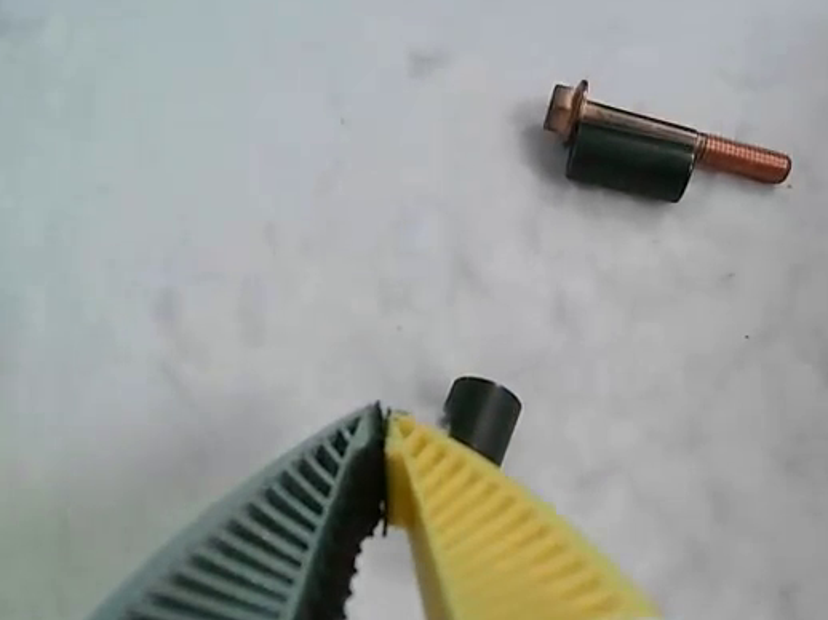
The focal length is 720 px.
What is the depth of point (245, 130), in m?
0.215
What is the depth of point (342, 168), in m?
0.208
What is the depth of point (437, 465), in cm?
11.4
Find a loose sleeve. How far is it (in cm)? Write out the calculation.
Position in the image: (480, 416)
Edges: (444, 403), (514, 431)
Size in the image = √((514 - 444)² + (431 - 403)²) = 75 px
Actual size ≈ 1.7 cm
Distance from the camera = focal length × actual size / size in the image = 720 × 1.7 / 75 = 16.3 cm
